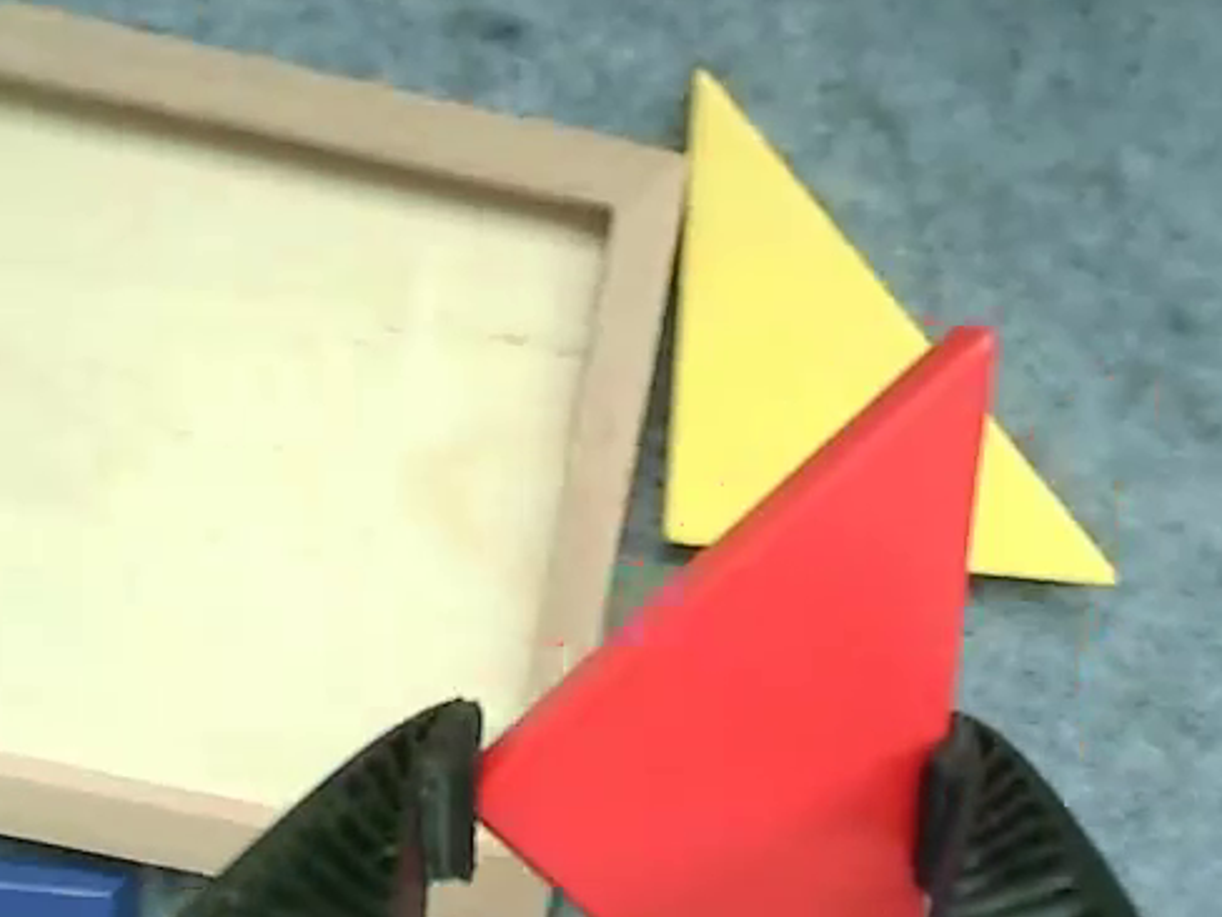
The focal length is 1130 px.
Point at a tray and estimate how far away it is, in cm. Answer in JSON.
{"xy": [629, 404], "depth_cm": 16.7}
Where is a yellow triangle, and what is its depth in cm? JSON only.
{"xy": [767, 377], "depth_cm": 16.7}
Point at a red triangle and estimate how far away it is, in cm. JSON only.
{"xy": [780, 755], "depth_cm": 11.7}
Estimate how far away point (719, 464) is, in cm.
16.8
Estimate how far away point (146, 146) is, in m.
0.168
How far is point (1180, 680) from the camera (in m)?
0.180
